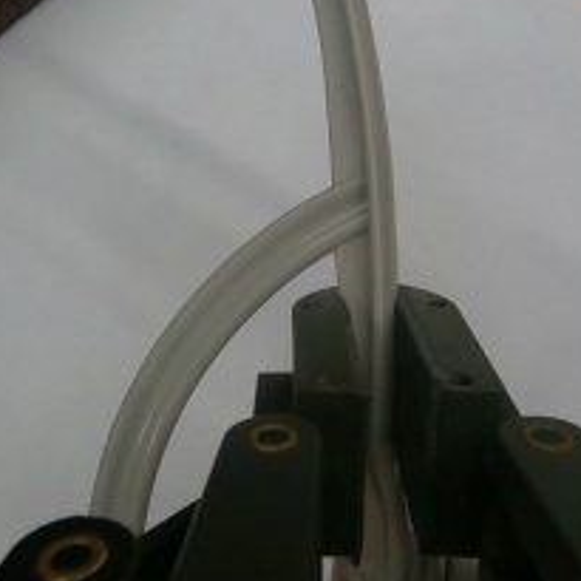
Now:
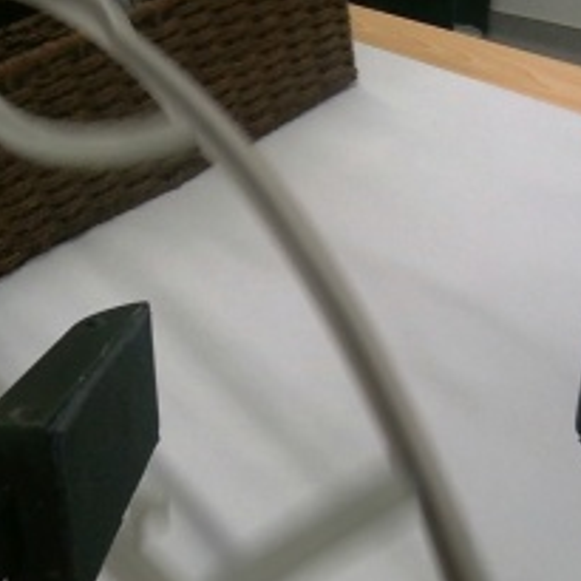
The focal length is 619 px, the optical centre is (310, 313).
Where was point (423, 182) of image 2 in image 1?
[277, 65]
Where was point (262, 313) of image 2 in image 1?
[76, 297]
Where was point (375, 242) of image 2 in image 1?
[217, 170]
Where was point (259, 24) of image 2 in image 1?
out of view
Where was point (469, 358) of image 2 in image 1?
hidden
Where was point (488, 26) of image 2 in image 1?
out of view
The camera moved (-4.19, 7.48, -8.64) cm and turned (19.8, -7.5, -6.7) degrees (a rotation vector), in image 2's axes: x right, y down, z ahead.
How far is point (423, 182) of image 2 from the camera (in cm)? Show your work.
In image 1: (277, 65)
Lens distortion: small
With the camera's turn undone = (277, 65) rotated by (-19.8, 7.5, 6.7) degrees = (373, 293)
Disparity in y = 293 - 182 = 111 px
Pixels from centre = 293 - 313 = -20 px
Depth = (focal length · move down - pixels from centre · move ahead) / disparity = (619 · 7.48 - (-20) · (-8.64)) / 111 = (4630.12 - 172.8) / 111 = 4457.32 / 111 = 40.2 cm
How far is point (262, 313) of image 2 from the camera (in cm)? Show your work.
In image 1: (76, 297)
Lens distortion: small
With the camera's turn undone = (76, 297) rotated by (-19.8, 7.5, 6.7) degrees = (148, 490)
Disparity in y = 490 - 313 = 177 px
Pixels from centre = 490 - 313 = 177 px
Depth = (focal length · move down - pixels from centre · move ahead) / disparity = (619 · 7.48 - 177 · (-8.64)) / 177 = (4630.12 - (-1529.28)) / 177 = 6159.4 / 177 = 34.8 cm
